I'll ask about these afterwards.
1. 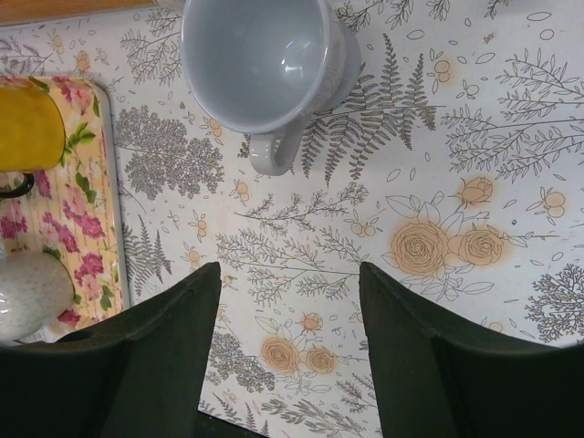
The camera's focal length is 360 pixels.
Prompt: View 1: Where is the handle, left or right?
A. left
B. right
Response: A

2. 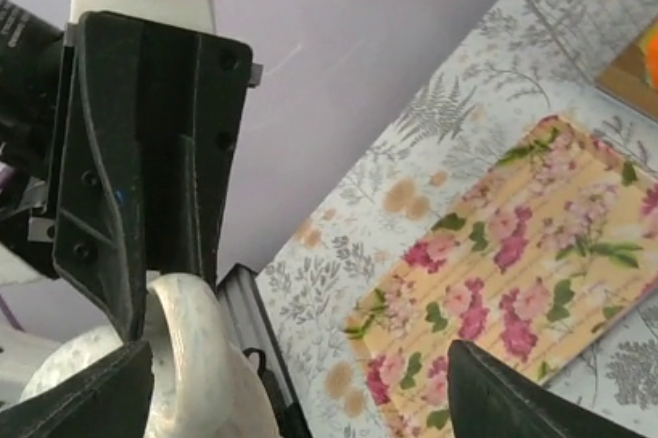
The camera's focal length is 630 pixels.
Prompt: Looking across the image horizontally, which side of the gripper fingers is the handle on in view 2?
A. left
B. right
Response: A

